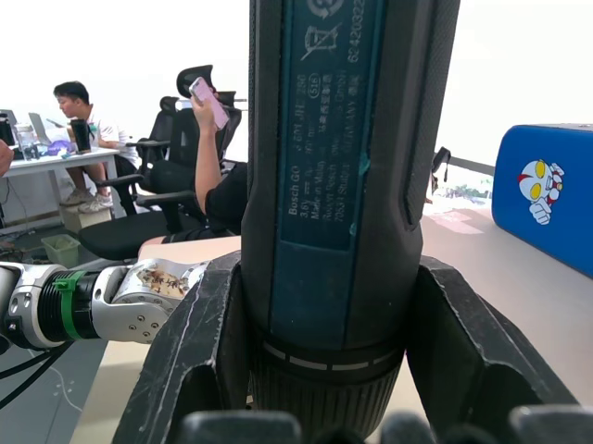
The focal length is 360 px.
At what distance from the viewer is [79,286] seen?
0.265m

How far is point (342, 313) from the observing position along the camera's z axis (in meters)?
0.065

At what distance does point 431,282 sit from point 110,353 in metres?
0.369

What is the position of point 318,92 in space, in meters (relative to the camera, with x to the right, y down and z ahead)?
(0.003, -0.019, 0.057)

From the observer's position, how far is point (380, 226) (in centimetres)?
6.0

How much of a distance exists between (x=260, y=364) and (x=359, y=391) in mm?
21

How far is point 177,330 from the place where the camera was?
2.38 inches

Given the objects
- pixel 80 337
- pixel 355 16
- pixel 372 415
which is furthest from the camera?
pixel 80 337

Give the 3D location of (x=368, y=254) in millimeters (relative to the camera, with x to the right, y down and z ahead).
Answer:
(12, 6, 61)

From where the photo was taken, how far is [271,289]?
2.67 inches

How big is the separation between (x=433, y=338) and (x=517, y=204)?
2.086 ft

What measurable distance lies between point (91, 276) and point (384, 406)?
0.261m

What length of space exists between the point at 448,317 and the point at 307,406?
35 millimetres

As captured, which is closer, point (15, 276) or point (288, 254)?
point (288, 254)

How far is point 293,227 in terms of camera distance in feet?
0.204

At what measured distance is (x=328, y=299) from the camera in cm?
6.5

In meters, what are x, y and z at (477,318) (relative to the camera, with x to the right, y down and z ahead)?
(0.030, 0.017, 0.061)

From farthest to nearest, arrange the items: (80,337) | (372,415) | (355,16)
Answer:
(80,337) → (372,415) → (355,16)

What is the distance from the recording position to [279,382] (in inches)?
2.95

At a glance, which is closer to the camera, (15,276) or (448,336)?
(448,336)

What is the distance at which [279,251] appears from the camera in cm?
6.4

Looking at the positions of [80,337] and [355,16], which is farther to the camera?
[80,337]
